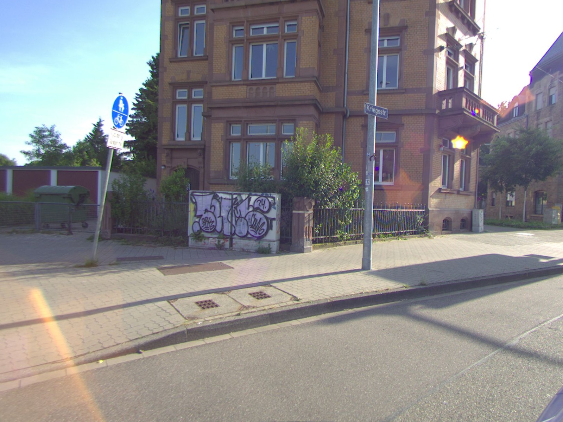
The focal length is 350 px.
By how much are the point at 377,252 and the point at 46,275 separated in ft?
21.9

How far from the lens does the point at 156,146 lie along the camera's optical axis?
54.6 ft

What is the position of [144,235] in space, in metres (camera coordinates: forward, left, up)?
(9.76, 3.74, -0.64)

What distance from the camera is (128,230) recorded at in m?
10.5

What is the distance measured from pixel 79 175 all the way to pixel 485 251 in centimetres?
1789

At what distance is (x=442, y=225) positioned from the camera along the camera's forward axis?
1402cm

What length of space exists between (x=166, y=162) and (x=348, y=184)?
33.2 feet

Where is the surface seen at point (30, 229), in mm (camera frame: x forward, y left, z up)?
(11593, 8004, -570)

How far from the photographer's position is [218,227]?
873 cm

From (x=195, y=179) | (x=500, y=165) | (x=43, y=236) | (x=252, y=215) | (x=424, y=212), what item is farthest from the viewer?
(x=500, y=165)

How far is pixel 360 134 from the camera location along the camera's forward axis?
552 inches

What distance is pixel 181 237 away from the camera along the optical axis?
30.8 ft

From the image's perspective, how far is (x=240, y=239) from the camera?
28.2 feet

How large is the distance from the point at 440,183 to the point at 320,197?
7556 millimetres

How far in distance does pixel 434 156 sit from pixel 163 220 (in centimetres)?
1018

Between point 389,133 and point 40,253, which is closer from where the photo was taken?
point 40,253

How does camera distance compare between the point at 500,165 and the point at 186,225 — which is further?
the point at 500,165

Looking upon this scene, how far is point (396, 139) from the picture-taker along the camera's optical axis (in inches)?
544

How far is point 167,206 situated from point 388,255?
5.99 meters

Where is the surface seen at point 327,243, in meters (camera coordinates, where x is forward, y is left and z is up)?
(9.12, -1.20, -0.82)

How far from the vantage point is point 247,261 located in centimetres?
712

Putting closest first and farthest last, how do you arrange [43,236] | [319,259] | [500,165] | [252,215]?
[319,259] → [252,215] → [43,236] → [500,165]

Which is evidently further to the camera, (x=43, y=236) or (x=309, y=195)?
(x=43, y=236)
